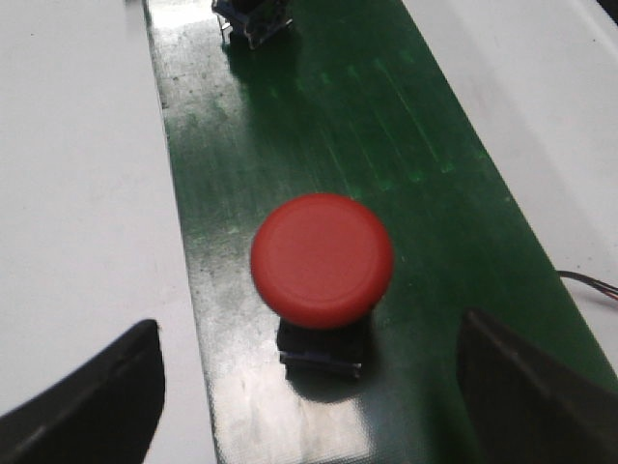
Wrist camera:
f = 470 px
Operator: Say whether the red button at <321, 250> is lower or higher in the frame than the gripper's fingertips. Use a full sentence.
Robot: In the frame, the red button at <321, 250> appears higher than the gripper's fingertips.
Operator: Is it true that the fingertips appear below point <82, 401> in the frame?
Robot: No.
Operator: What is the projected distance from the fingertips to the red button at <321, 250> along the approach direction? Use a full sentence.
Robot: Looking down the gripper's axis, the fingertips are behind the red button at <321, 250> by 2.2 cm.
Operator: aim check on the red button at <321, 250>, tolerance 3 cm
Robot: yes
